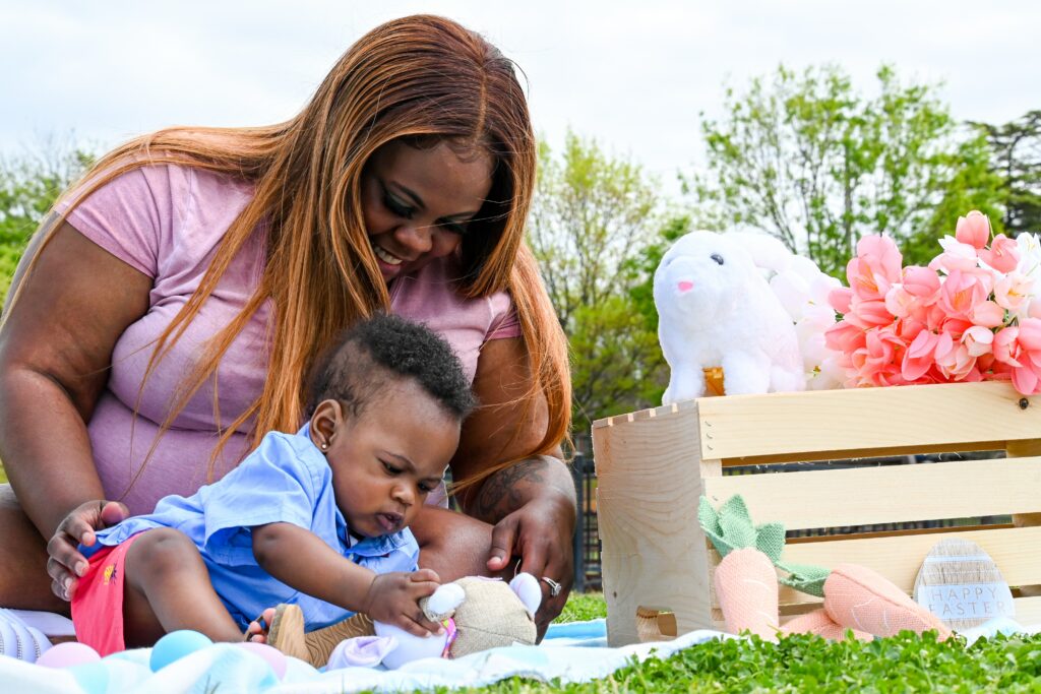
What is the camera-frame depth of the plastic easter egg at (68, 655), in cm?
182.5
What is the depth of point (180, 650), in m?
1.635
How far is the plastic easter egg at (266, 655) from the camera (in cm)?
166.5
